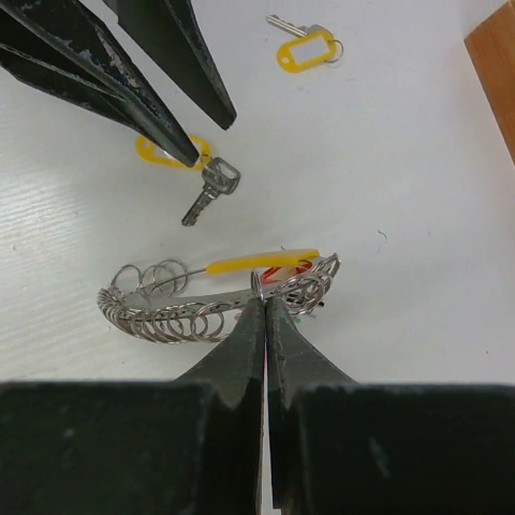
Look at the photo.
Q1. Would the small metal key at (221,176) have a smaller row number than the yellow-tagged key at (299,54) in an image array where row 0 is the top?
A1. no

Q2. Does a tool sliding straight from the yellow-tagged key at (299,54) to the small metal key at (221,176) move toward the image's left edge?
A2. yes

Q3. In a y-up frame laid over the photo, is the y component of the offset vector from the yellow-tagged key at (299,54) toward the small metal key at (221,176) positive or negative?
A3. negative

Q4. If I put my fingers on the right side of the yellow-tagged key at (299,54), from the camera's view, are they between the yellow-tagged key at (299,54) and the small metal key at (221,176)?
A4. no

